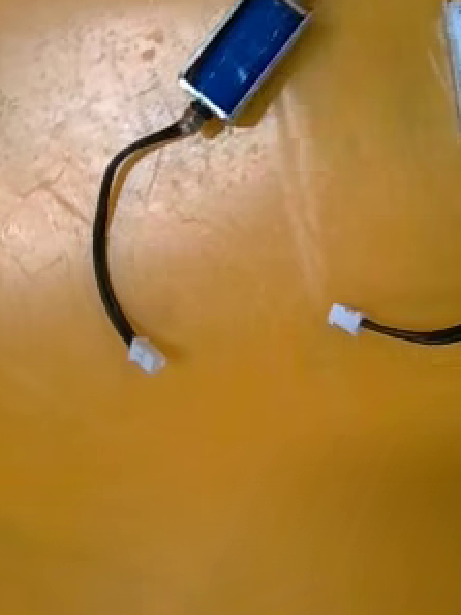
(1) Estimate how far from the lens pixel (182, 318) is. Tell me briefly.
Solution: From the viewpoint of this photo, pixel (182, 318) is 20.2 cm away.
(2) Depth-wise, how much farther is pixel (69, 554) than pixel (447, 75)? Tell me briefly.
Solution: The camera's distance to pixel (69, 554) is greater than its distance to pixel (447, 75) by 4.0 cm.
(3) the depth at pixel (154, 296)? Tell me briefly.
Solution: The estimated depth of pixel (154, 296) from the camera is 20.2 cm.
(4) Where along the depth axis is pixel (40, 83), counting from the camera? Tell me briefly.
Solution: Relative to the camera, pixel (40, 83) sits at a depth of 19.8 cm.
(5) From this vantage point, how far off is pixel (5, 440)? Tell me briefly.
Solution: From the lens, pixel (5, 440) is about 21.7 cm away.
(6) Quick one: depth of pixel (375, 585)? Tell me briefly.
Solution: The z-distance from the camera to pixel (375, 585) is 20.5 cm.
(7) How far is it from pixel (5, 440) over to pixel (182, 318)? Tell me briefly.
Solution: Taking depth into account, pixel (5, 440) and pixel (182, 318) are 5.9 cm apart.
